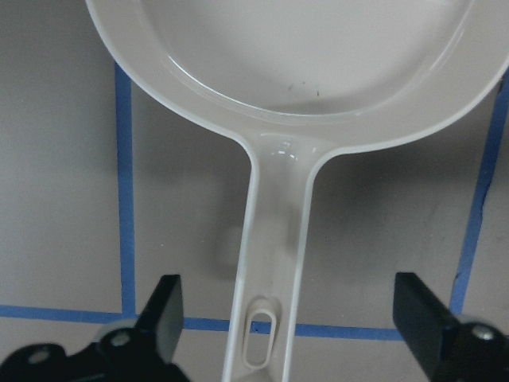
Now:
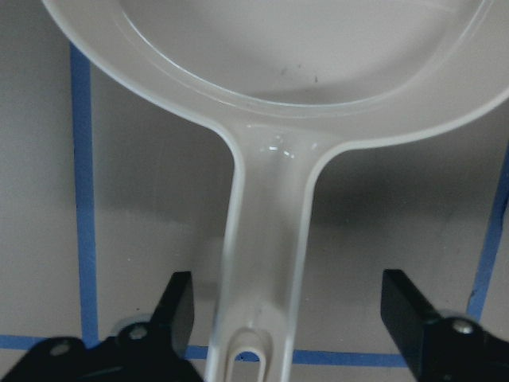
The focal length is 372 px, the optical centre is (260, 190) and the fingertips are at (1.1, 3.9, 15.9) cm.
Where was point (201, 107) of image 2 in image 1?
[224, 120]
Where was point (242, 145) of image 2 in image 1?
[257, 150]
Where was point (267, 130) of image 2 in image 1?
[277, 138]
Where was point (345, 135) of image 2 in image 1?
[339, 142]
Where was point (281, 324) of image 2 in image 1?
[288, 298]
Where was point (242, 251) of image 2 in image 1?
[257, 235]
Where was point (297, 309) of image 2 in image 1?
[298, 292]
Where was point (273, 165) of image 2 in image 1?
[281, 166]
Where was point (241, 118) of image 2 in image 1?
[255, 129]
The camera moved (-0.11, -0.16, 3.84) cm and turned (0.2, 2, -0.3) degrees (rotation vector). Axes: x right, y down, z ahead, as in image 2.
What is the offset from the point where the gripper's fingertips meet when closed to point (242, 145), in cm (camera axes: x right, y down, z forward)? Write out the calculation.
Match in image 1: (257, 150)
Lens distortion: small
Corrected for the turn = (257, 150) rotated by (-0.2, -2, 0.3) degrees = (244, 151)
Shift in y = 151 − 145 = 6 px, too small to triangulate
Depth ≈ 14.3 cm
Right of the camera = (x − centre x) × depth ÷ focal length = (242 − 260) × 14.3 ÷ 372 = -0.7 cm
Down from the camera = (y − centre y) × depth ÷ focal length = (145 − 190) × 14.3 ÷ 372 = -1.7 cm
From the fingertips = (right, down, depth) − fingertips = (-0.7, -1.7, 14.3) − (1.1, 3.9, 15.9) = (-1.8, -5.6, -1.6) cm
If I closed now, would that point be between the fingertips? no
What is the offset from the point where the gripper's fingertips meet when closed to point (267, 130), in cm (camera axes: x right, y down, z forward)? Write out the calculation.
Match in image 1: (277, 138)
Lens distortion: small
Corrected for the turn = (277, 138) rotated by (-0.2, -2, 0.3) degrees = (264, 139)
Shift in y = 139 − 130 = 9 px, too small to triangulate
Depth ≈ 14.8 cm
Right of the camera = (x − centre x) × depth ÷ focal length = (267 − 260) × 14.8 ÷ 372 = 0.3 cm
Down from the camera = (y − centre y) × depth ÷ focal length = (130 − 190) × 14.8 ÷ 372 = -2.4 cm
From the fingertips = (right, down, depth) − fingertips = (0.3, -2.4, 14.8) − (1.1, 3.9, 15.9) = (-0.8, -6.3, -1.1) cm
If I closed now, would that point be between the fingertips? no
